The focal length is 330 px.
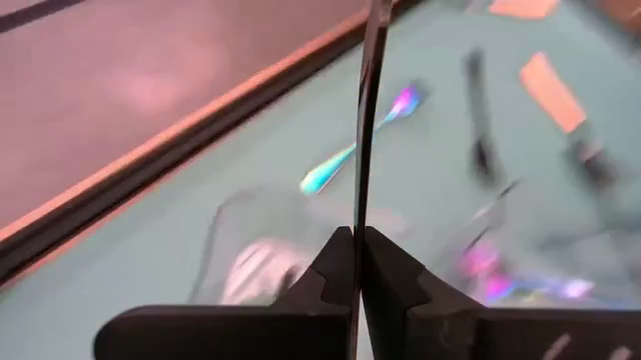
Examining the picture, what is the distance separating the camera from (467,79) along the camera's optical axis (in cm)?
41.8

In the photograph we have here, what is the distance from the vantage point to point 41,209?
250 mm

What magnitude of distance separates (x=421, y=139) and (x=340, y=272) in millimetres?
322

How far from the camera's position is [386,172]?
1.118ft

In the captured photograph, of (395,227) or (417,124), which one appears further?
(417,124)

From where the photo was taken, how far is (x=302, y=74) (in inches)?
13.98

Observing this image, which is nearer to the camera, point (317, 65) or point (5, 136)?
point (317, 65)

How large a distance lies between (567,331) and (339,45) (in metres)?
0.386

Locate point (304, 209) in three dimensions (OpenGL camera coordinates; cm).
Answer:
(-1.7, -2.4, -30.7)

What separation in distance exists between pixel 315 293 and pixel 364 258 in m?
0.027

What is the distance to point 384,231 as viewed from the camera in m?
0.316

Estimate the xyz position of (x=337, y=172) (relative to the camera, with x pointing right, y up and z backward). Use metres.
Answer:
(0.014, 0.011, -0.328)

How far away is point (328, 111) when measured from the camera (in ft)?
1.154

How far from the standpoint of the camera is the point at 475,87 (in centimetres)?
41.6

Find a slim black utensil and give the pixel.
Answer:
(369, 119)

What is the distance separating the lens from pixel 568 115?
432 millimetres

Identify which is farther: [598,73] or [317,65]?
[598,73]

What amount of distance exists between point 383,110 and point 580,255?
10.72 inches
